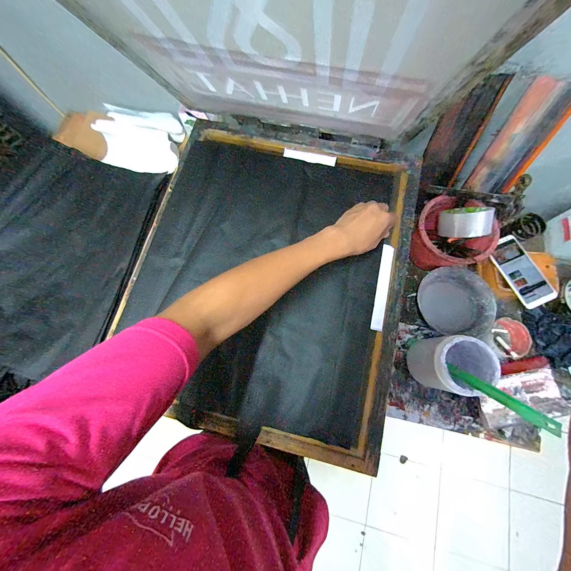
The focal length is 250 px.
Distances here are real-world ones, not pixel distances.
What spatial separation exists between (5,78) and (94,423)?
1.23 metres

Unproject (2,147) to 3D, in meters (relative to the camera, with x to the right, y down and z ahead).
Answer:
(-0.984, -0.478, 0.863)

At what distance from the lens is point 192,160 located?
1.748 ft

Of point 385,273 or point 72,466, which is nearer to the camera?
point 72,466

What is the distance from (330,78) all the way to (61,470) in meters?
0.44

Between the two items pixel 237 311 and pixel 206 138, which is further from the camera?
pixel 206 138

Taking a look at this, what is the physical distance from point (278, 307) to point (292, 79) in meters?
0.34

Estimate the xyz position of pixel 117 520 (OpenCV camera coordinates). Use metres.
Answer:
(-0.112, 0.157, 0.166)

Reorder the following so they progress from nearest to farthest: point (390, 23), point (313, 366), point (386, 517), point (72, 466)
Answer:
point (72, 466) → point (390, 23) → point (313, 366) → point (386, 517)

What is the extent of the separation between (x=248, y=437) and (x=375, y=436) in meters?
0.20

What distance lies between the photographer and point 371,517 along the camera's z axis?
114.0 cm

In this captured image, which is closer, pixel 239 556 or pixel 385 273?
pixel 239 556

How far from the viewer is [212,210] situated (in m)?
0.50

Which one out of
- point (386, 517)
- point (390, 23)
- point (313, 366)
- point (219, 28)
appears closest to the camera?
point (390, 23)

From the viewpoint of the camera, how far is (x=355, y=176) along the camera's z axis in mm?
518

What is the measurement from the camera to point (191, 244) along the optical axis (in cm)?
49.0

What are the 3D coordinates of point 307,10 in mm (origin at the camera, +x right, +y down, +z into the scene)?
(18, -228, 206)

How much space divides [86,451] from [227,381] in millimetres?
267

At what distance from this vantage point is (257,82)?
350 mm

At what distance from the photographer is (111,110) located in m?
0.75

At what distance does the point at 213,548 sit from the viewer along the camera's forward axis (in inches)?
7.85

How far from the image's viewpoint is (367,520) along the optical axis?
45.09 inches

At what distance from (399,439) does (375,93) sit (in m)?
1.43
